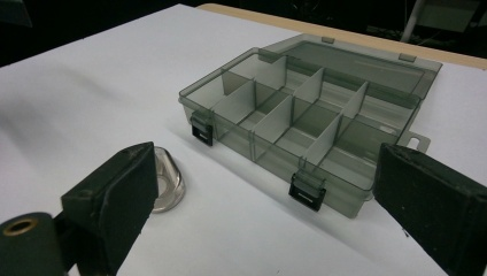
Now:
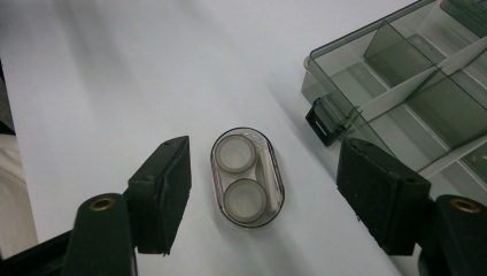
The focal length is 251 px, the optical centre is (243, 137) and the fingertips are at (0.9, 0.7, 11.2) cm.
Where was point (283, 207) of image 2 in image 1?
[186, 189]
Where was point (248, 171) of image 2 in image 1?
[159, 169]
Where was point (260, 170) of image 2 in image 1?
[163, 168]
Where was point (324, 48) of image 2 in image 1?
[189, 89]
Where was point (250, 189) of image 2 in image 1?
[158, 180]
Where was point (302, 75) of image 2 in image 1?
[183, 110]
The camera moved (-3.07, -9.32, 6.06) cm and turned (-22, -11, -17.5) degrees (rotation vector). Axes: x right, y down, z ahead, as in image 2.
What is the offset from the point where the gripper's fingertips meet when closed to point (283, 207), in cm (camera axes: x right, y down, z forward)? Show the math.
Same point in image 1: (186, 189)
Lens distortion: small
Without the rotation = (186, 189) rotated by (22, 11, 17.5) degrees = (237, 81)
Disparity in y = 81 - 207 = -126 px
Pixels from centre = 81 - 137 = -56 px
Depth = (focal length * move down - pixels from centre * move ahead) / disparity = (251 * (-9.32) - (-56) * 6.06) / (-126) = (-2339.32 - (-339.36)) / (-126) = -1999.96 / (-126) = 15.9 cm
Right of the camera = (x - centre x) * depth / focal length = (283 - 243) * 15.9 / 251 = 2.5 cm
Down from the camera = (y - centre y) * depth / focal length = (207 - 137) * 15.9 / 251 = 4.4 cm
Offset = (right, down, depth) - fingertips = (2.5, 4.4, 15.9) - (0.9, 0.7, 11.2) = (1.6, 3.7, 4.7) cm
Between the fingers? no
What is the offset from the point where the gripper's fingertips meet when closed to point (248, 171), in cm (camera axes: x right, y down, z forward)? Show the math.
Same point in image 1: (159, 169)
Lens distortion: small
Without the rotation = (159, 169) rotated by (22, 11, 17.5) degrees = (217, 53)
Disparity in y = 53 - 171 = -118 px
Pixels from centre = 53 - 137 = -84 px
Depth = (focal length * move down - pixels from centre * move ahead) / disparity = (251 * (-9.32) - (-84) * 6.06) / (-118) = (-2339.32 - (-509.04)) / (-118) = -1830.28 / (-118) = 15.5 cm
Right of the camera = (x - centre x) * depth / focal length = (248 - 243) * 15.5 / 251 = 0.3 cm
Down from the camera = (y - centre y) * depth / focal length = (171 - 137) * 15.5 / 251 = 2.1 cm
Offset = (right, down, depth) - fingertips = (0.3, 2.1, 15.5) - (0.9, 0.7, 11.2) = (-0.6, 1.4, 4.3) cm
Between the fingers? no
